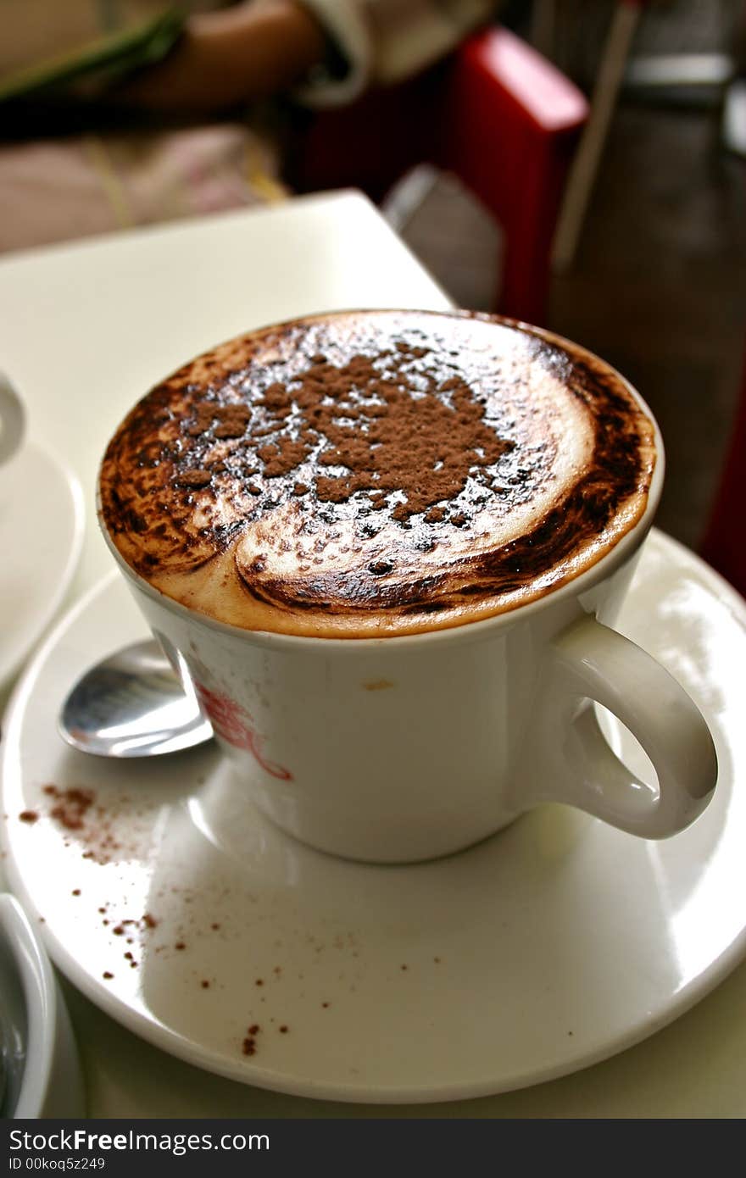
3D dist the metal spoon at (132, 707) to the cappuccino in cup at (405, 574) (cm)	9
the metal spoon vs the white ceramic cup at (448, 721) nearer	white ceramic cup
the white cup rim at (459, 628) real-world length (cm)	8
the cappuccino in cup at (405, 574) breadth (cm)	10
